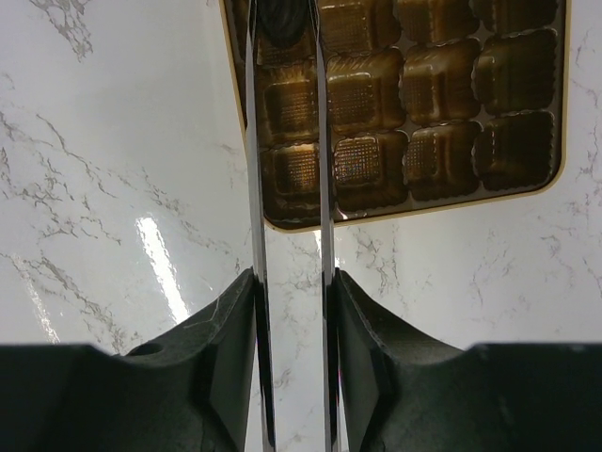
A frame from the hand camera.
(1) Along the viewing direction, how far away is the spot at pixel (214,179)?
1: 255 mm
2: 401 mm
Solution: 1: 255 mm
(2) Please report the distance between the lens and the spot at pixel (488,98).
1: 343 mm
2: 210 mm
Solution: 2: 210 mm
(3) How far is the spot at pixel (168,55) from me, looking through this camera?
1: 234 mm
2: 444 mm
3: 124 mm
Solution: 1: 234 mm
